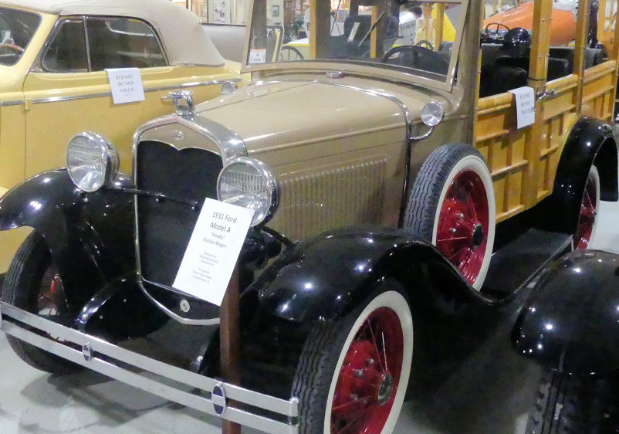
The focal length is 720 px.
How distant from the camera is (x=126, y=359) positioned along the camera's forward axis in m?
2.37

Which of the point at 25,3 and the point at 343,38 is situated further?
the point at 25,3

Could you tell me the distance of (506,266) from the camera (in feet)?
12.3

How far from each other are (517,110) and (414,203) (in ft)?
3.73

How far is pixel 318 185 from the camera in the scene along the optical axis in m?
2.92

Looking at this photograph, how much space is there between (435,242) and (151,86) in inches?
112

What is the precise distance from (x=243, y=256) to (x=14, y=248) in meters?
1.96

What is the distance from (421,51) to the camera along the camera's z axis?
11.6 feet

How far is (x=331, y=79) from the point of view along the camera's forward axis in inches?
138

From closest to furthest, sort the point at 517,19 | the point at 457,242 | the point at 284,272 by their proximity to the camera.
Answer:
the point at 284,272 < the point at 457,242 < the point at 517,19

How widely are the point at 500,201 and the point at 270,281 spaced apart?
2.04 metres

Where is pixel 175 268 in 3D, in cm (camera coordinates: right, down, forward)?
(-52, 20, 280)

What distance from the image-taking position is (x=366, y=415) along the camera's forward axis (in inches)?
104

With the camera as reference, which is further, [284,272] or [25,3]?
[25,3]

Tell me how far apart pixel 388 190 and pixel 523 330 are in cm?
138

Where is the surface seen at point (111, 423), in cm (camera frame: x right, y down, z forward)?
(-83, 86, 299)

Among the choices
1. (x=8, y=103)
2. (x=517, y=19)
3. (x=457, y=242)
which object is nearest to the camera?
(x=457, y=242)

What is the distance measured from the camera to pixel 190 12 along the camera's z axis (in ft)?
18.3

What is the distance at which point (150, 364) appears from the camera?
92.2 inches

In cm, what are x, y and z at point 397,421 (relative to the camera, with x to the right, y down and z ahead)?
(38, 87, 304)

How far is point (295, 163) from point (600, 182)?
2910 mm

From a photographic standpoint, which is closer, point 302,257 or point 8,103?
point 302,257

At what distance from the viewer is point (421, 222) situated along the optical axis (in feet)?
9.47
